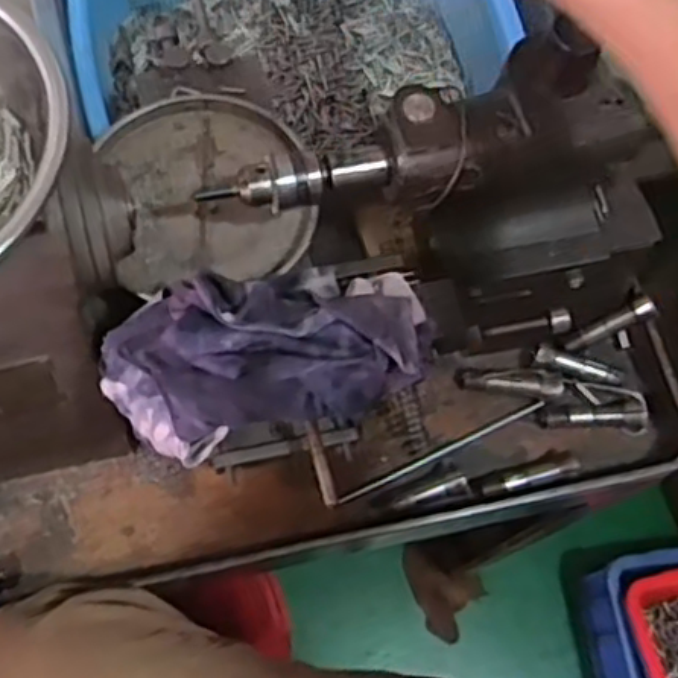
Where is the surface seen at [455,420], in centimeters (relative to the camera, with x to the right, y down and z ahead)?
(9.1, 6.6, 70.9)

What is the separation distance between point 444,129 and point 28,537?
421 mm

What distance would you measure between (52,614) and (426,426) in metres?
0.32

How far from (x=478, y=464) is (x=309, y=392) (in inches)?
11.49

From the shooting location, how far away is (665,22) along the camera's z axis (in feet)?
1.23

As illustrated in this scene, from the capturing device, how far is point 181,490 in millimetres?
664

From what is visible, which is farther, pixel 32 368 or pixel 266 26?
pixel 266 26

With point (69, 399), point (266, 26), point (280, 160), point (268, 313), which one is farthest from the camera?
point (266, 26)

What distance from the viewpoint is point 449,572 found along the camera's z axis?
4.267ft

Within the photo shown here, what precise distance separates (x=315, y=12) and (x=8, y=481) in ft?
1.54

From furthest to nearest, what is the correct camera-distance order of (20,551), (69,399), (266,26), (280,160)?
(266,26)
(20,551)
(69,399)
(280,160)

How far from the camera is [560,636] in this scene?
1292 millimetres

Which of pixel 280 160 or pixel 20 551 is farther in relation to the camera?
pixel 20 551

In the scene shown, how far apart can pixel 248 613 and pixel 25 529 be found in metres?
0.34

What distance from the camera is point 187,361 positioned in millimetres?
455

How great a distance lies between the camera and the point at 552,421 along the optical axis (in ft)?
2.30

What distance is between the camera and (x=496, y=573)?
1307mm

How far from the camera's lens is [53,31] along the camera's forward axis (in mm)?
637

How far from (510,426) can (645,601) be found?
614mm

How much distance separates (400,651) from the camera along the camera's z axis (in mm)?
1251

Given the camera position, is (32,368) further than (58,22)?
No

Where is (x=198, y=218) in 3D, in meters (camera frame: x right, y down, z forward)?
(-0.091, -0.077, 0.556)

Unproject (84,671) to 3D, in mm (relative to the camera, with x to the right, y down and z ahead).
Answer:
(-146, 189, 483)
